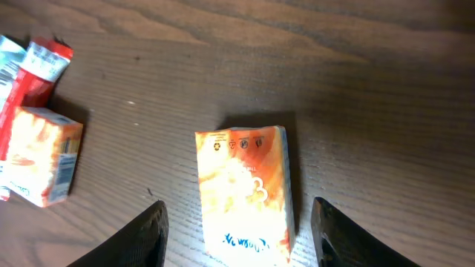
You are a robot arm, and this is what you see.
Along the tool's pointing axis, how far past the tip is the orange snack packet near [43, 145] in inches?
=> 3.9 inches
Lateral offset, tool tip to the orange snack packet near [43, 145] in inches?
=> Left: 6.1 inches
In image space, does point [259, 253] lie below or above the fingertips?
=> Below
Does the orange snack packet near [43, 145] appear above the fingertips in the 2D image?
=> Yes
